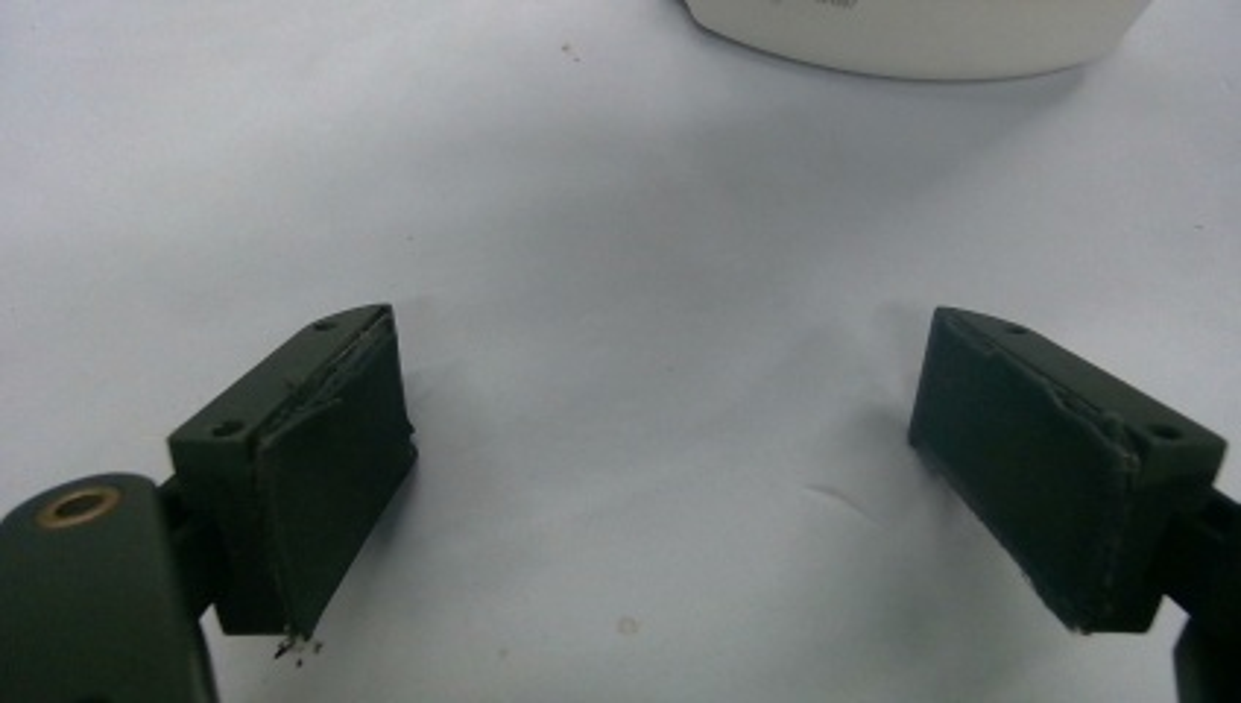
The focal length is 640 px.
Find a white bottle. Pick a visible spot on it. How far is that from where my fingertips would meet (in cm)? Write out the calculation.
Where the fingertips would meet: pixel (678, 388), depth ≈ 11.2 cm
White bottle: pixel (908, 30), depth ≈ 13.0 cm
Ahead = object depth − fingertip depth = 13.0 − 11.2 = 1.8 cm
Right of the fingertips ≈ 5.0 cm
Down from the fingertips ≈ -7.3 cm
Distance = √(ahead² + right² + down²) = √(1.8² + 5.0² + (-7.3)²) = 9.0 cm
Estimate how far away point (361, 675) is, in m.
0.085
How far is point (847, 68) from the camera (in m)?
0.135
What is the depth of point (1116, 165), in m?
0.125
